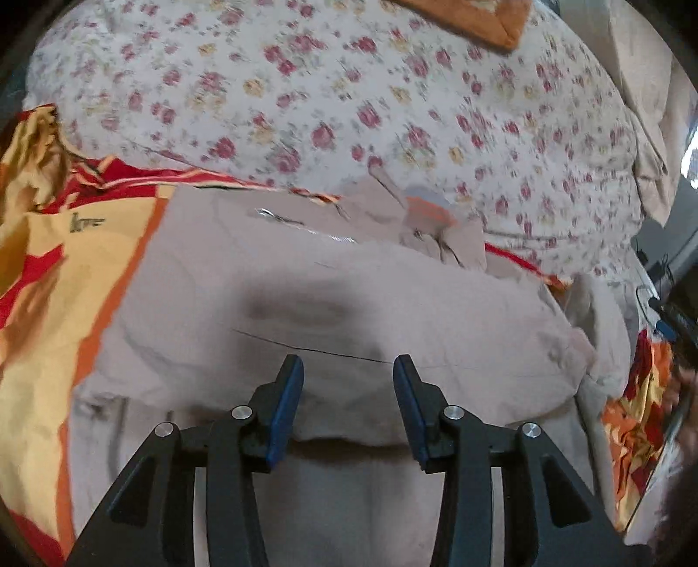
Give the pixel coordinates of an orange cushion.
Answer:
(475, 19)

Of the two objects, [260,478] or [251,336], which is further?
[251,336]

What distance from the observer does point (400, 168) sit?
0.950 ft

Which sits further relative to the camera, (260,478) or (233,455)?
(260,478)

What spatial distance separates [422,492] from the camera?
114 mm

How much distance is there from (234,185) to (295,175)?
2.75 inches

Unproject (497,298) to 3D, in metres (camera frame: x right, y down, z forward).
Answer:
(0.154, 0.007, 0.248)

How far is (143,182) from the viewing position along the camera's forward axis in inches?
8.53

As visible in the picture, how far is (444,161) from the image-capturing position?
29.3 centimetres

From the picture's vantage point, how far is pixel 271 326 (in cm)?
16.0

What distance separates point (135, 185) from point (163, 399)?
0.25 m

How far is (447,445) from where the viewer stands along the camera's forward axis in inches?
2.65

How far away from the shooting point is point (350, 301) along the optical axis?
19.2 centimetres

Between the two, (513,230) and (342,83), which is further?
(513,230)

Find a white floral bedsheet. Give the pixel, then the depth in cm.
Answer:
(349,96), 24.8 cm

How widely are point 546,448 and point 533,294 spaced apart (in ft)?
0.90

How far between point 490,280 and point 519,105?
31.3cm

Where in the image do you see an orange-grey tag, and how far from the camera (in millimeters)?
[425,207], 297 millimeters

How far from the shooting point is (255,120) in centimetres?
24.0

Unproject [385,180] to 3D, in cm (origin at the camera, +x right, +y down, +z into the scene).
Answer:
(3.9, -12.0, 26.9)

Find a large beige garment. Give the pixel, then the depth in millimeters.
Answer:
(331, 300), 187 millimeters
